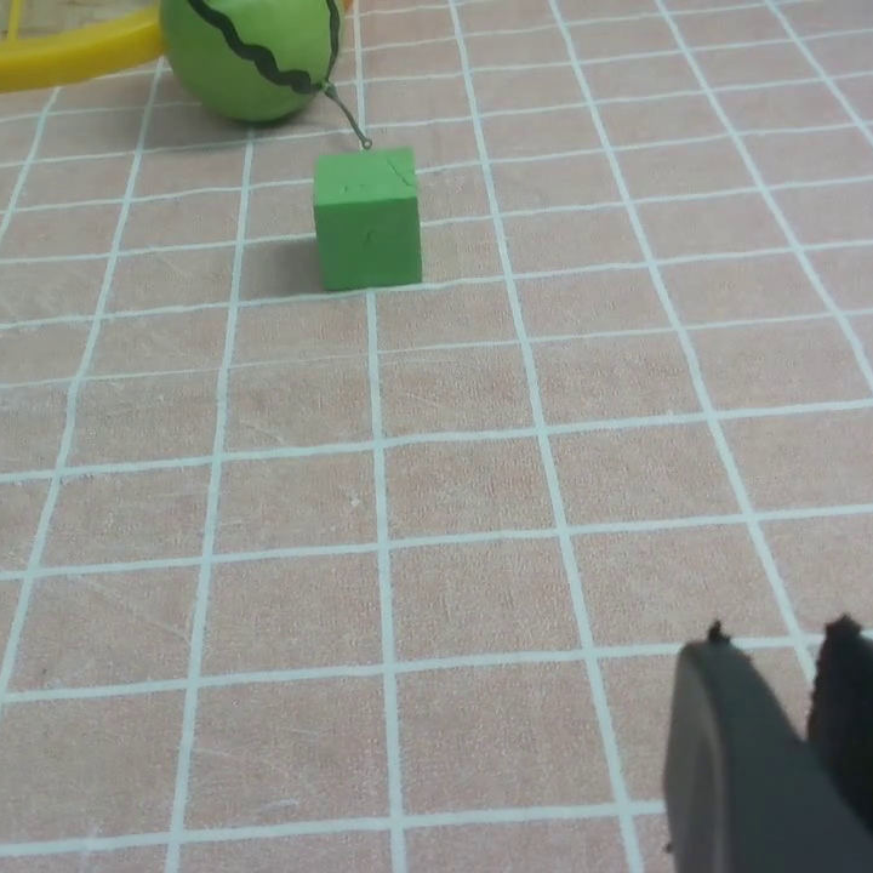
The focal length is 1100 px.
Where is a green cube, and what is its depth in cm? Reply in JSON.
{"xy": [369, 220], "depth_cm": 36.5}
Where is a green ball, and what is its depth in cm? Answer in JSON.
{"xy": [252, 55], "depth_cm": 43.9}
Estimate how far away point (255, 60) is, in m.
0.440
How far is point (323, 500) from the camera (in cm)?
31.0
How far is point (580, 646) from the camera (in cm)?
26.5
